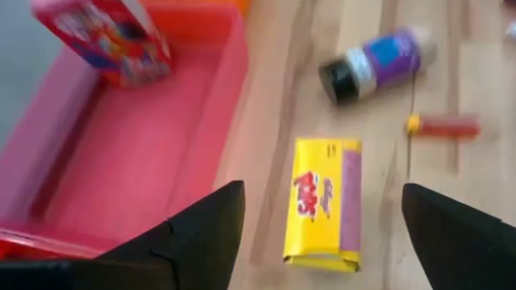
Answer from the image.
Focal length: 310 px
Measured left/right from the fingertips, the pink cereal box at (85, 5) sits 0.197 m left.
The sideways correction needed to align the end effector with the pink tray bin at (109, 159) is 0.215 m left.
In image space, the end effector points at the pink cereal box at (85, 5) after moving up.
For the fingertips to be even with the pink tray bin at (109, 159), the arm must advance 0.216 m.
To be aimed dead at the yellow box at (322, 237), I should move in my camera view down.
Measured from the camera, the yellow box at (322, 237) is 0.161 m away.
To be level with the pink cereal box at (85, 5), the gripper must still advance 0.202 m.
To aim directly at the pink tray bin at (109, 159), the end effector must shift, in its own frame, down.
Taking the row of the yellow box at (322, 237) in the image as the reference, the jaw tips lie above it.
